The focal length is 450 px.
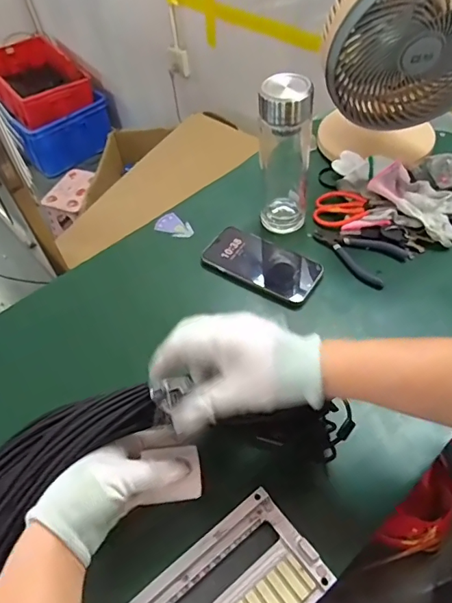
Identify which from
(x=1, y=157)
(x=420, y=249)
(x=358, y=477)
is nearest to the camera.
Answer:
(x=358, y=477)

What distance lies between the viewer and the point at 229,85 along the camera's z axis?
4.615 feet

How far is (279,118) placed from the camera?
21.09 inches

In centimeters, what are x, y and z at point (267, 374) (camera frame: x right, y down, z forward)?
(3.2, 5.6, 35.2)

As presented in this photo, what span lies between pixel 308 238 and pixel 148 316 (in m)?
0.27

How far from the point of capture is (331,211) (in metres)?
0.67

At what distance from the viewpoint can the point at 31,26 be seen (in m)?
2.03

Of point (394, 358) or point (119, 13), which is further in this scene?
point (119, 13)

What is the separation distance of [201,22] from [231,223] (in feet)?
3.13

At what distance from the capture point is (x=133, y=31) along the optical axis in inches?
66.50

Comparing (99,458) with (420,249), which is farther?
(420,249)

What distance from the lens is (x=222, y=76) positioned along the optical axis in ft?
4.60

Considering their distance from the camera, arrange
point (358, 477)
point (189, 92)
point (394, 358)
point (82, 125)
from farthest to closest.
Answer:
point (82, 125)
point (189, 92)
point (358, 477)
point (394, 358)

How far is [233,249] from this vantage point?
25.22 inches

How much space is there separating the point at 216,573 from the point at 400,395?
0.23 m

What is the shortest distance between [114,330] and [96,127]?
1558 mm

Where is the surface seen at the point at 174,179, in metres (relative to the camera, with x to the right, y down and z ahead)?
(-0.170, -0.408, 1.518)

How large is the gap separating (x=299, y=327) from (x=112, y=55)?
1697mm

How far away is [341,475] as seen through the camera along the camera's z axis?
0.48 metres

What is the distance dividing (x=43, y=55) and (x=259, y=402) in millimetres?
2228

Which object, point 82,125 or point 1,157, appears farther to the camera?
point 82,125

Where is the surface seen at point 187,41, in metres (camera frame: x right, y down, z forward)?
(-0.120, -0.808, 1.413)

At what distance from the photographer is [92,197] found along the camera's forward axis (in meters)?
1.50
